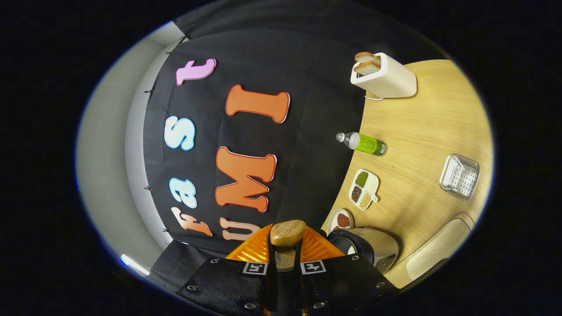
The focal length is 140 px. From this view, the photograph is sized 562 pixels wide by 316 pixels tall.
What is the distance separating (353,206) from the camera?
23.61 inches

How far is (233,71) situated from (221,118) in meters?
0.29

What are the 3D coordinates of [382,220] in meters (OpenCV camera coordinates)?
(0.368, 0.246, 0.373)

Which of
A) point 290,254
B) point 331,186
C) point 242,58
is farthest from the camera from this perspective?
point 331,186

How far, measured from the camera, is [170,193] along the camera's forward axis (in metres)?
0.73

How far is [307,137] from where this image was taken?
2.204 ft

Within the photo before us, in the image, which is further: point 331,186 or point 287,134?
point 331,186

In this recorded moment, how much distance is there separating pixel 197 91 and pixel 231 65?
0.777 ft

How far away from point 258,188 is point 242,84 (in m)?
0.62

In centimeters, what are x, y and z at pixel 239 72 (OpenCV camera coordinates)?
(-21.5, -51.0, 54.5)

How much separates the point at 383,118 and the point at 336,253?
0.61m

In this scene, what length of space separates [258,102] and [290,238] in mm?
651

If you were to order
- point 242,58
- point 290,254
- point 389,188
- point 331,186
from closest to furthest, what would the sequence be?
point 290,254, point 389,188, point 242,58, point 331,186

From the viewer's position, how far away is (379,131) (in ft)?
1.60

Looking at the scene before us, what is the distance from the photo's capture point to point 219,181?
710 millimetres

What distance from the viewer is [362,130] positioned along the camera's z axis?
24.40 inches

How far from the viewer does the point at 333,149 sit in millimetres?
697

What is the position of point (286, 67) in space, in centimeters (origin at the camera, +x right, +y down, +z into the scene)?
(2.0, -52.5, 54.6)

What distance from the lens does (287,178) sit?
0.73m

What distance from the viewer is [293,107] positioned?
62.2 cm

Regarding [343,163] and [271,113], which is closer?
[271,113]
